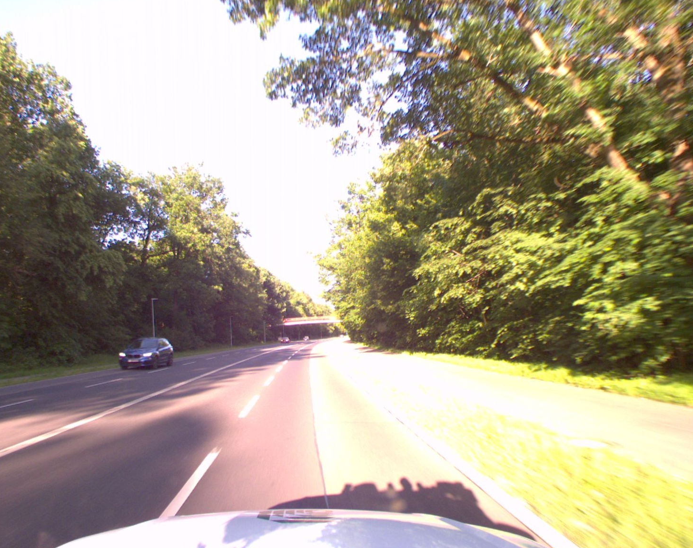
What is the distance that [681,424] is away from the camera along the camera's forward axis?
7.37m

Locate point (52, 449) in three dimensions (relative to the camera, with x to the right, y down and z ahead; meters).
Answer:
(-4.15, 2.41, 5.78)

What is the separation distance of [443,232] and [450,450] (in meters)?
14.9

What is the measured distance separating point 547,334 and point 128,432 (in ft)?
41.6

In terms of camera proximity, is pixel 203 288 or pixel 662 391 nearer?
pixel 662 391

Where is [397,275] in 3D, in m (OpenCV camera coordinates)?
(2.70, 0.19, 27.50)

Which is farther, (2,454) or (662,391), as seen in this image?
(662,391)

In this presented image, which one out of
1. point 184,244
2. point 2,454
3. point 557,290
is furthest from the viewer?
point 184,244

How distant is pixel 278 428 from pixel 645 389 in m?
7.84

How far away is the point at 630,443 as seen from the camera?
6.30 meters

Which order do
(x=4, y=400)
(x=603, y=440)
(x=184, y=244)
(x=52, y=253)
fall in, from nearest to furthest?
(x=603, y=440), (x=4, y=400), (x=52, y=253), (x=184, y=244)

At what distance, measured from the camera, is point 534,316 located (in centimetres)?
1780

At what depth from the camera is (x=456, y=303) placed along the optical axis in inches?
896

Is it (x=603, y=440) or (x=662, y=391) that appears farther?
(x=662, y=391)

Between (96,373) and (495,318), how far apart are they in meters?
17.6

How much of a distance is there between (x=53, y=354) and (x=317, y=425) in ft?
87.0

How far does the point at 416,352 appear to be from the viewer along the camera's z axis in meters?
30.4

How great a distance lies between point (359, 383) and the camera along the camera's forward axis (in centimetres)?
1488

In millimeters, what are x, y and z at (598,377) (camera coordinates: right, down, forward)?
(6190, 2606, 12216)

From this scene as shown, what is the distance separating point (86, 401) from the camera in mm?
10576

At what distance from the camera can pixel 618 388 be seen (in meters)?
11.0

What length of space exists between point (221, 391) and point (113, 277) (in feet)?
66.0

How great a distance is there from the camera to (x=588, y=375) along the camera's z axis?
12678mm
